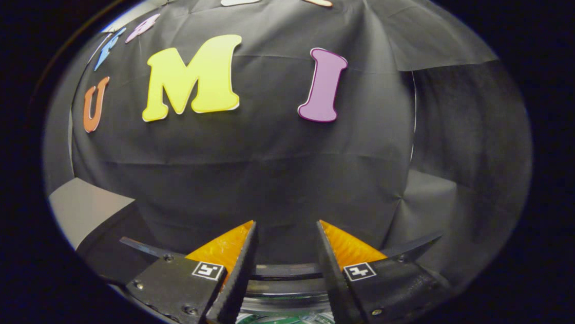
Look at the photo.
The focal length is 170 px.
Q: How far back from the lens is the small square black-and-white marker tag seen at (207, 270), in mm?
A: It's about 61 mm away.
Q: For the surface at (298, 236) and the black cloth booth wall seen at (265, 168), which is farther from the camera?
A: That would be the surface at (298, 236).
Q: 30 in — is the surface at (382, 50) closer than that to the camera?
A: Yes.
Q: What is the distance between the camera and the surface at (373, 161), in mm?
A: Maybe 521 mm.
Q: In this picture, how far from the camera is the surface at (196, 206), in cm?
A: The depth is 53.0 cm.
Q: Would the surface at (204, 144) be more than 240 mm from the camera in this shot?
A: Yes.
